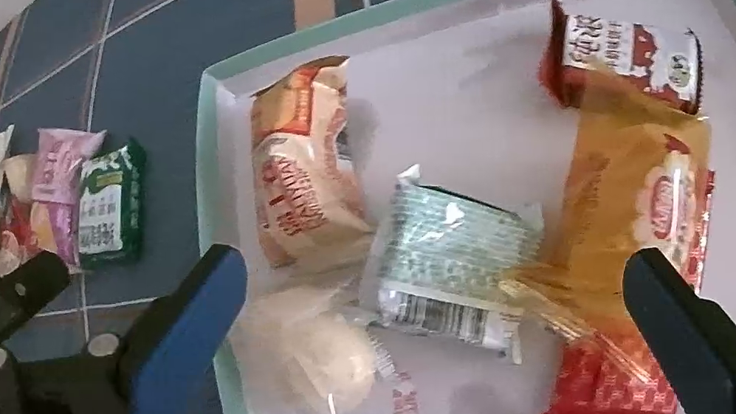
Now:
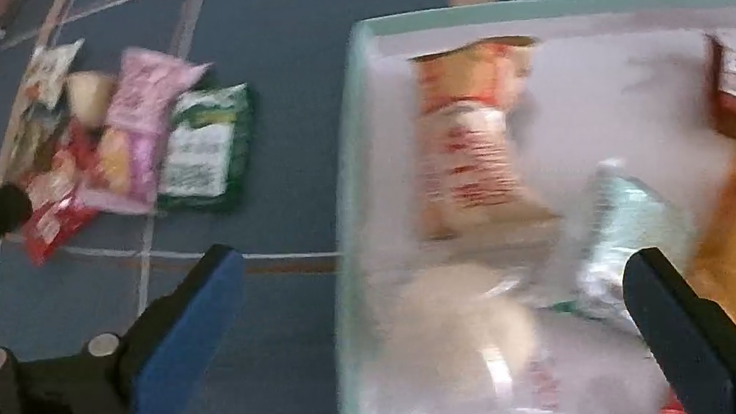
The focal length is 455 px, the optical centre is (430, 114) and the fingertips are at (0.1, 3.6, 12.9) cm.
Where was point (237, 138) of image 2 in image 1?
[127, 195]
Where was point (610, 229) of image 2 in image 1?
[404, 243]
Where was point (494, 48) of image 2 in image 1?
[307, 73]
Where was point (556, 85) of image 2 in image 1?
[391, 93]
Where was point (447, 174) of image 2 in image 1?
[270, 206]
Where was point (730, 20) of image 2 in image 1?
out of view
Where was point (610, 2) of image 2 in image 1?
out of view
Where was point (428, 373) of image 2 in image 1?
[274, 392]
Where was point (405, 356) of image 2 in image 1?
[257, 378]
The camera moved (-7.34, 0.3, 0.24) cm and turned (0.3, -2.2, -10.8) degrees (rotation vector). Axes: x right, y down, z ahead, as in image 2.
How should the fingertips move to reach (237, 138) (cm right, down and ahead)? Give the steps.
In image 1: (127, 195)
Lens distortion: too large to triangulate
Estimated depth ≈ 23.3 cm
Right of the camera ≈ -10.5 cm
Down from the camera ≈ 1.3 cm
From the fingertips = (right, down, depth) − fingertips = (-10.5, 1.3, 23.3) − (0.1, 3.6, 12.9) = (-10.6, -2.3, 10.4) cm
Between the fingers? no
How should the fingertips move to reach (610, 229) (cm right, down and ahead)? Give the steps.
In image 1: (404, 243)
Lens distortion: noticeable, but triangulation still works here
Corrected for the turn = (404, 243) rotated by (-0.3, 2.2, 10.8) degrees = (397, 240)
Shift in x = 397 − 610 = -213 px
Pixels from centre = 397 − 430 = -33 px
Depth = (focal length × move right − pixels from centre × move ahead) ÷ shift = (455 × (-7.34) − (-33) × 0.24) ÷ (-213) = (-3339.7 − (-7.92)) ÷ (-213) = -3331.78 ÷ (-213) = 15.6 cm
Right of the camera ≈ 6.7 cm
Down from the camera ≈ 4.2 cm
From the fingertips = (right, down, depth) − fingertips = (6.7, 4.2, 15.6) − (0.1, 3.6, 12.9) = (6.6, 0.6, 2.7) cm
Between the fingers? no
